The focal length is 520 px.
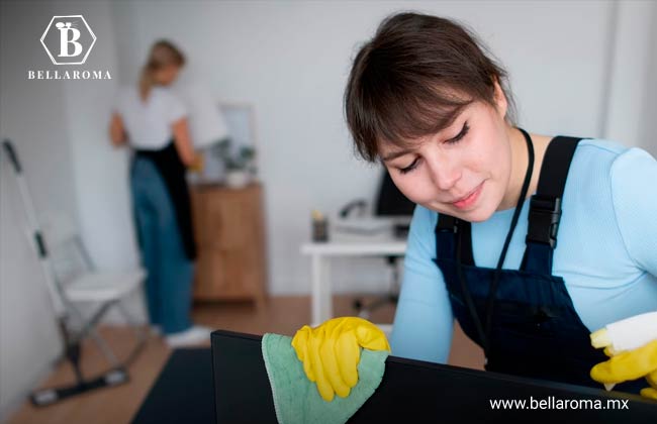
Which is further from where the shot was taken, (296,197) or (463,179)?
(296,197)

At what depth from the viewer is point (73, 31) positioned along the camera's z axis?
2.11ft

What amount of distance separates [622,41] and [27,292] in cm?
150

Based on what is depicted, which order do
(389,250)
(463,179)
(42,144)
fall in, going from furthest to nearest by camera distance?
(389,250), (42,144), (463,179)

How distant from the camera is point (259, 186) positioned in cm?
279

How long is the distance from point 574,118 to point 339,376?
477 millimetres

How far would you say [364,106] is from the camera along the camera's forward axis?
561 millimetres

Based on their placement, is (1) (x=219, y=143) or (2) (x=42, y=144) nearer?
(2) (x=42, y=144)

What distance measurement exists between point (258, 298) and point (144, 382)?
800mm

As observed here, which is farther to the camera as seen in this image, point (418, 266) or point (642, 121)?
point (418, 266)

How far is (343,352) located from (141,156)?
196 cm

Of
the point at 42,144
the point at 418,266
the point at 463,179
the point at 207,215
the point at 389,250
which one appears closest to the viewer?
the point at 463,179

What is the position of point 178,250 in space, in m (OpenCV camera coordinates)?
(-0.68, 0.18, 2.37)

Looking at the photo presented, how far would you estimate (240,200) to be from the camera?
266 cm

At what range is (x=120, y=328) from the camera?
8.01 ft

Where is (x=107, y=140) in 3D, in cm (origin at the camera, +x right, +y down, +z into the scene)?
(-87, -28, 206)

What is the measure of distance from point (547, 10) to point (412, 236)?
35cm

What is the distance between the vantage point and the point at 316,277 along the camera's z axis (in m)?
2.05

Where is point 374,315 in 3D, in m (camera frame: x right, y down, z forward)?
(0.23, 0.51, 2.59)

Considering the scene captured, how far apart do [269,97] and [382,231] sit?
890 mm

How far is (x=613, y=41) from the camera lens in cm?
59

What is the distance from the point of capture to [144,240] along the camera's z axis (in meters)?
2.29

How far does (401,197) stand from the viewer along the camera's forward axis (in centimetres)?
257
